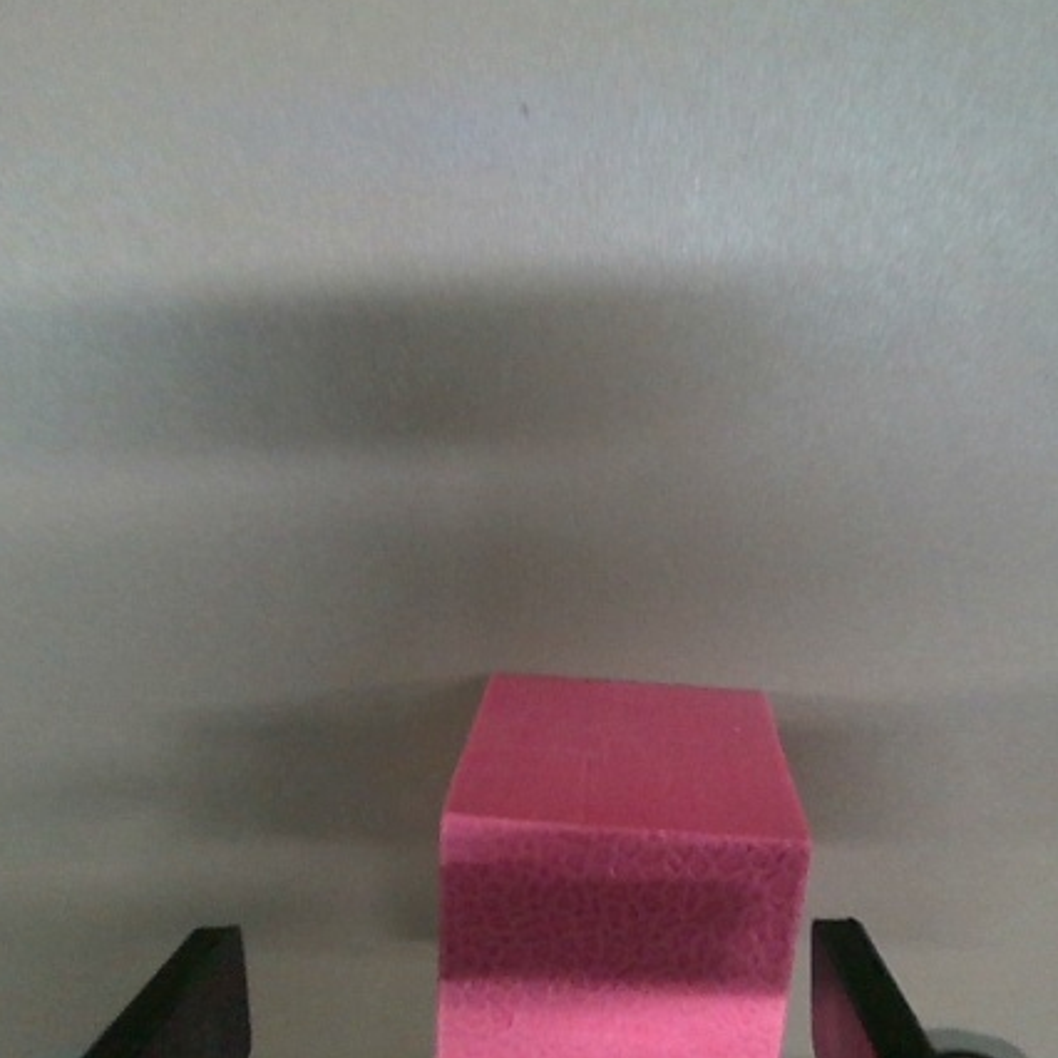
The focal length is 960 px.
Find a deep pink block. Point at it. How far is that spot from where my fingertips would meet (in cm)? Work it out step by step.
Where the fingertips would meet: at (531, 937), depth ≈ 16.4 cm
Deep pink block: at (624, 838), depth ≈ 15.2 cm
Forward = object depth - fingertip depth = 15.2 - 16.4 = -1.2 cm
Right of the fingertips ≈ 1.6 cm
Down from the fingertips ≈ -2.0 cm
Straight-line distance = √(forward² + right² + down²) = √((-1.2)² + 1.6² + (-2.0)²) = 2.8 cm
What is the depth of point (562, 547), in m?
0.199
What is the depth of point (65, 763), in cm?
21.9
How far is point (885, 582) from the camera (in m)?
0.198
